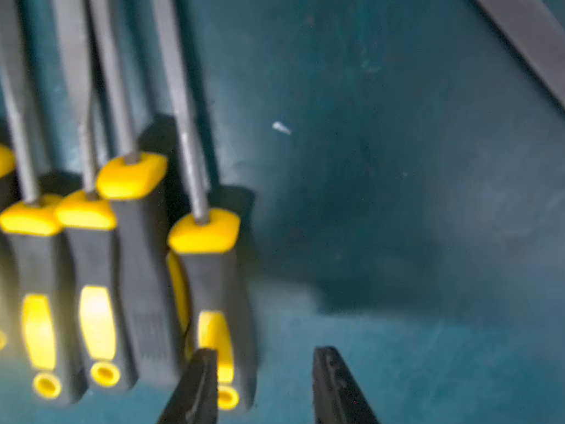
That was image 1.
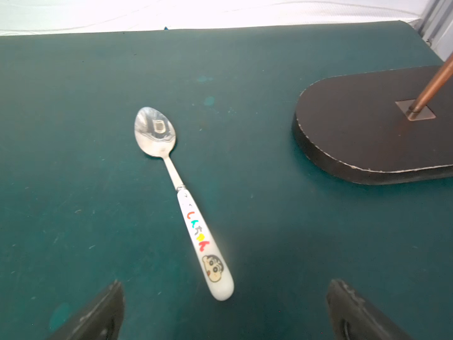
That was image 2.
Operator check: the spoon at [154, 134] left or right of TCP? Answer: left
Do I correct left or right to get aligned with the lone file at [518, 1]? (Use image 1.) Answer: right
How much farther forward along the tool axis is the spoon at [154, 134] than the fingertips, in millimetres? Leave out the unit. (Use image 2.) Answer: 158
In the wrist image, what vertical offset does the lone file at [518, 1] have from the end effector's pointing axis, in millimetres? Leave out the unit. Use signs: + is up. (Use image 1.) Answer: 83
